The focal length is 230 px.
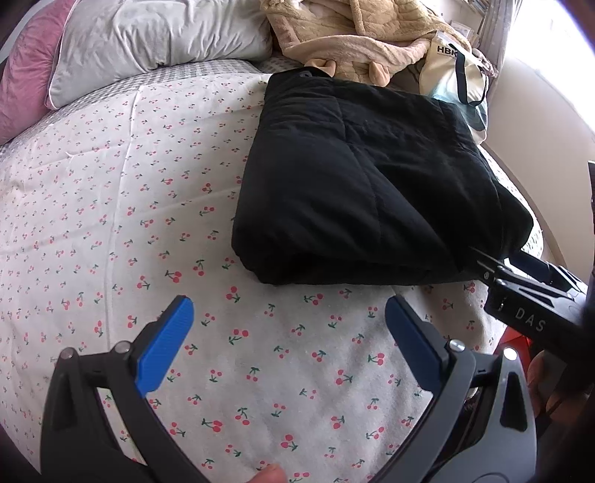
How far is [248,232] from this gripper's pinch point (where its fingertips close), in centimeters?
6.6

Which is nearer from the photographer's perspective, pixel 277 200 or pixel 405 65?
pixel 277 200

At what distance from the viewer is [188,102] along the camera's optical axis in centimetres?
35.5

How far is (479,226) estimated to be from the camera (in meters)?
0.145

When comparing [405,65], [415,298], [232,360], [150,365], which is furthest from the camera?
[405,65]

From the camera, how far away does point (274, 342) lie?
0.560 ft

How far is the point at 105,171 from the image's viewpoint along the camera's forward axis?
24.6 centimetres

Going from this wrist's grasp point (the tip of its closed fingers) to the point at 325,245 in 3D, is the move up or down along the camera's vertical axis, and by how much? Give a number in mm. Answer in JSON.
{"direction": "up", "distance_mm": 28}

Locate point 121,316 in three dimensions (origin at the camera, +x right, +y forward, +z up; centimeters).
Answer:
(-15.6, 16.0, -7.4)

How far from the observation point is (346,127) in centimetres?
22.7

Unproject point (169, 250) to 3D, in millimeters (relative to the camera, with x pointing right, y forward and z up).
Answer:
(-120, 206, -14)

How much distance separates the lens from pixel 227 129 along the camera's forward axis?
1.035ft

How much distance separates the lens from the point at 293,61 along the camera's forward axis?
558mm

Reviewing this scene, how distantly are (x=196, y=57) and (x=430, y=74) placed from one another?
2.351 feet

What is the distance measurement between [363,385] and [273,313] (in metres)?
0.101

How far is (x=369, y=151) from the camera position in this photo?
0.210m

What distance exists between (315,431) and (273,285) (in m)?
0.134

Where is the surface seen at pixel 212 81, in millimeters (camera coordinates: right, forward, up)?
(-168, 393, 337)

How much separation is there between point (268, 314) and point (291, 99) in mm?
260

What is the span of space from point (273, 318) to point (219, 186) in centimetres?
16.6

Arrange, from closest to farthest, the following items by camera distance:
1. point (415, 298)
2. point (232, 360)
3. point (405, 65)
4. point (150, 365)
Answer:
point (150, 365)
point (232, 360)
point (415, 298)
point (405, 65)

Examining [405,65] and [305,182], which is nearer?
[305,182]

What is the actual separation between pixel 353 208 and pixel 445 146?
6.58 inches

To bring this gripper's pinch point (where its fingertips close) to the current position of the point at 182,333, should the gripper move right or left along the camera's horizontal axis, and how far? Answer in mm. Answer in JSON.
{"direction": "left", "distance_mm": 50}

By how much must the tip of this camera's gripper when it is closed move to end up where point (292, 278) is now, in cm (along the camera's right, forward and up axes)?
(0.3, 5.7, 0.1)

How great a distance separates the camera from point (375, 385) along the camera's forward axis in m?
0.154

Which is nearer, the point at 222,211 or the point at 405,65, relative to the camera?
the point at 222,211
